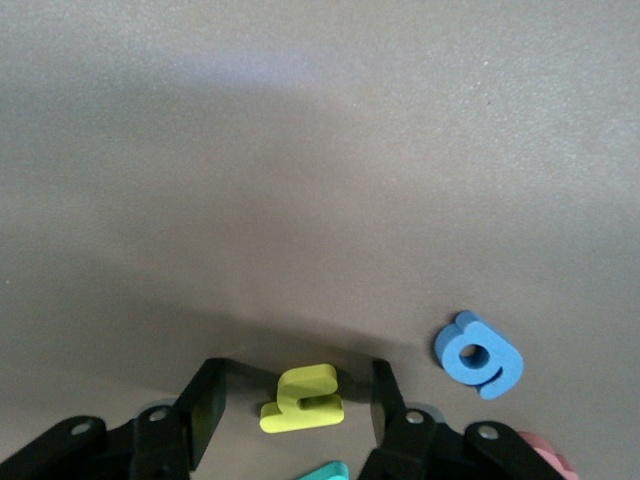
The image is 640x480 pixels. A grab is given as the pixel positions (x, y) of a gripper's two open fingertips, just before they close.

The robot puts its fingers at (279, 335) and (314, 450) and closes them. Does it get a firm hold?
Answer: Yes

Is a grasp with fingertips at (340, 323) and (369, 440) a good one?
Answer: No

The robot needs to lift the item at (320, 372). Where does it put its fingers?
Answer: [[274, 333], [325, 452]]

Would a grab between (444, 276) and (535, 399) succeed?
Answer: Yes

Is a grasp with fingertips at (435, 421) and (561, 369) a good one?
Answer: No

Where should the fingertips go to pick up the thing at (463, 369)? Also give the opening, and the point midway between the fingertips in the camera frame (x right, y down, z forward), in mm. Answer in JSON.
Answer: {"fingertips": [[432, 390], [524, 311]], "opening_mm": 46, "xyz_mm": [58, 41, 146]}

